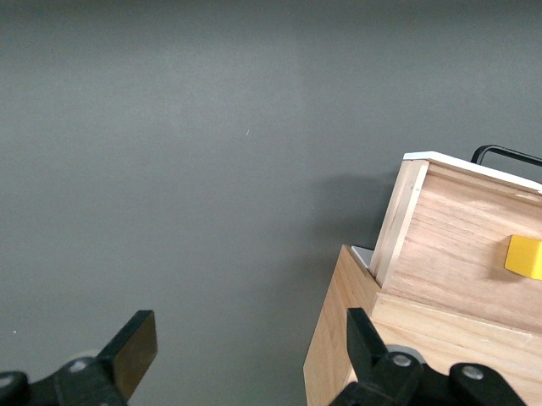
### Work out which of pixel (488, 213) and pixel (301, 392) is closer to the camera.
Pixel (488, 213).

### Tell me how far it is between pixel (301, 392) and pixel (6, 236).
621 millimeters.

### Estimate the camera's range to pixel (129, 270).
596 millimeters.

